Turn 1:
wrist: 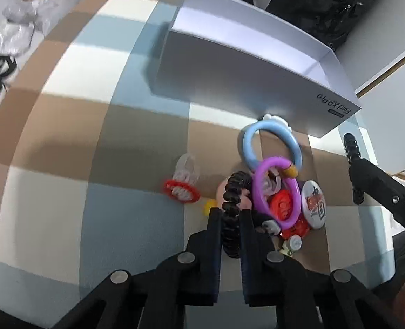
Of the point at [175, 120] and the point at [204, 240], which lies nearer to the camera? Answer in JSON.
{"value": "point at [204, 240]"}
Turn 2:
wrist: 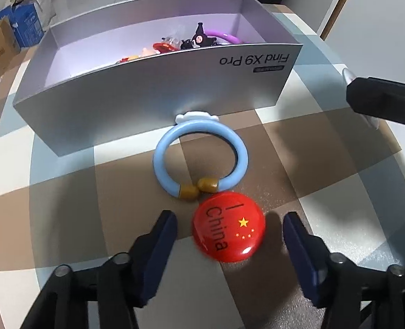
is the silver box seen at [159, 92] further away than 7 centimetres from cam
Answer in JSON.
{"value": true}
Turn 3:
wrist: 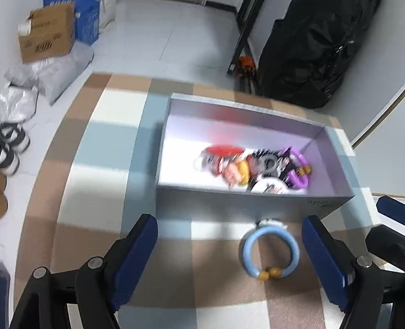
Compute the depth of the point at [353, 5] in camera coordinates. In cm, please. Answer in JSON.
{"value_cm": 27.0}
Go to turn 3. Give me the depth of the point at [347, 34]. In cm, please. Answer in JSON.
{"value_cm": 31.8}
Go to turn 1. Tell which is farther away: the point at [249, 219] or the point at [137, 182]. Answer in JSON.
{"value": "point at [137, 182]"}
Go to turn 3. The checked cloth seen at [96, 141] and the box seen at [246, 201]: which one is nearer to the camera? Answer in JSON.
{"value": "box"}
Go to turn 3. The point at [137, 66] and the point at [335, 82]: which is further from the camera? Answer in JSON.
{"value": "point at [137, 66]"}
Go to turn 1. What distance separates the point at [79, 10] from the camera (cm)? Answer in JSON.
{"value_cm": 17.7}
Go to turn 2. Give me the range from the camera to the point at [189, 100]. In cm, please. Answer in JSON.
{"value_cm": 13.6}
